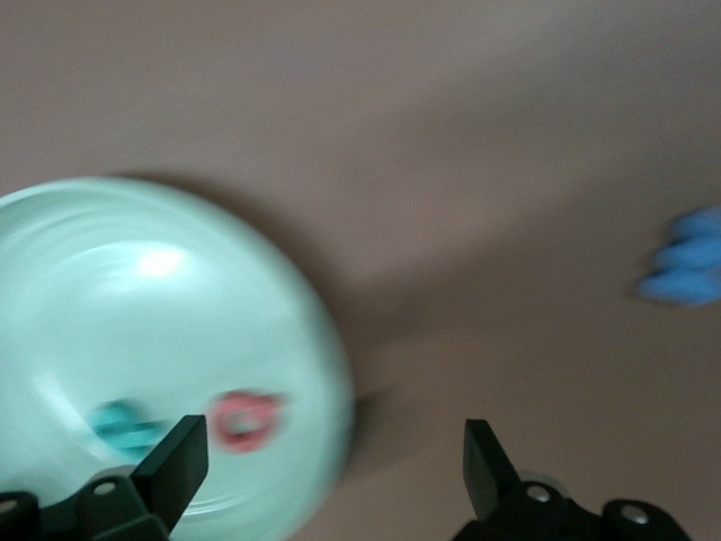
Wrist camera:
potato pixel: Potato not found
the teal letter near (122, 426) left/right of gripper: Left
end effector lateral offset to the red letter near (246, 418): 0.05m left
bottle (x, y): Not visible
